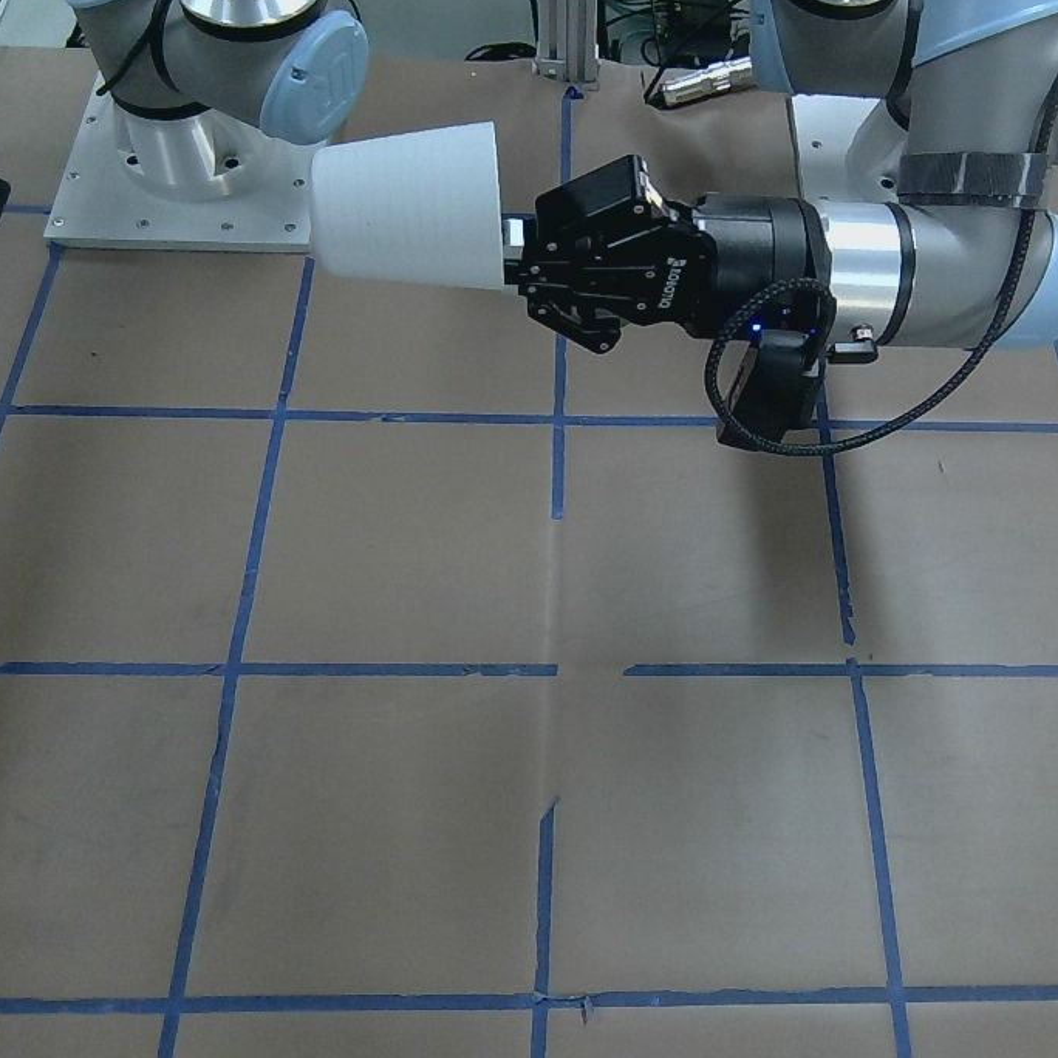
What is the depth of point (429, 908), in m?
0.761
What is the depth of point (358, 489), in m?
0.927
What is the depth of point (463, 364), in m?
0.994
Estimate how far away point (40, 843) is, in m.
0.768
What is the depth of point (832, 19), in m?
0.915
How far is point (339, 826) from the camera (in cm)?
78.6
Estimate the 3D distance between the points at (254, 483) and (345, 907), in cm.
36.5
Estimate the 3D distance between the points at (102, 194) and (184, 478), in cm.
34.3
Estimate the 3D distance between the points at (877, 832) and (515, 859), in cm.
26.7
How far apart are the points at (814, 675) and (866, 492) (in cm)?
17.9
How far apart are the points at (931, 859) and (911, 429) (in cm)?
38.8
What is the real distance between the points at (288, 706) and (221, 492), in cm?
20.4
